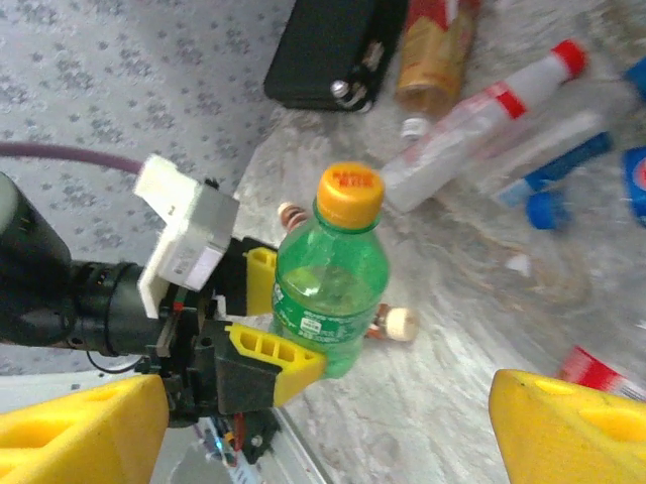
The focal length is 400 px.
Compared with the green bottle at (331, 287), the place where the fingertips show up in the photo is lower.
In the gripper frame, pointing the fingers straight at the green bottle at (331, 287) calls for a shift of 3 mm to the right and 34 mm down.
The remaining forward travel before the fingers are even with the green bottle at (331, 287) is 101 mm.
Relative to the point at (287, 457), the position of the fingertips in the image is higher.
